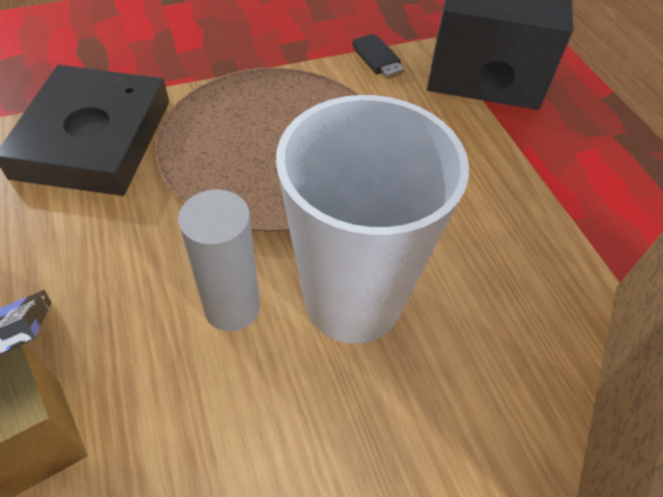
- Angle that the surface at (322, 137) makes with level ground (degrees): 84 degrees
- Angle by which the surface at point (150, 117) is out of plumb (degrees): 1 degree
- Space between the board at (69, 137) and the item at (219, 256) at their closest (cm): 8.4 cm
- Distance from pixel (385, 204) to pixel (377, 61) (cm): 16.8 cm
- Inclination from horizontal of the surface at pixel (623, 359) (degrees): 90 degrees
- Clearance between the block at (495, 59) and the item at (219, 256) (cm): 19.2 cm
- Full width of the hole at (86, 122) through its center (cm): 2.6 cm
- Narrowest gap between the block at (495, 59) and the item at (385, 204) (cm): 14.2 cm
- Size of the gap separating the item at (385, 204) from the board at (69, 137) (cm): 11.7 cm
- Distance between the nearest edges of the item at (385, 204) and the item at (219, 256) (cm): 1.5 cm
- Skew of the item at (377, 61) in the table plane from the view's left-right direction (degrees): 62 degrees
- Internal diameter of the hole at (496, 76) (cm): 2.3 cm
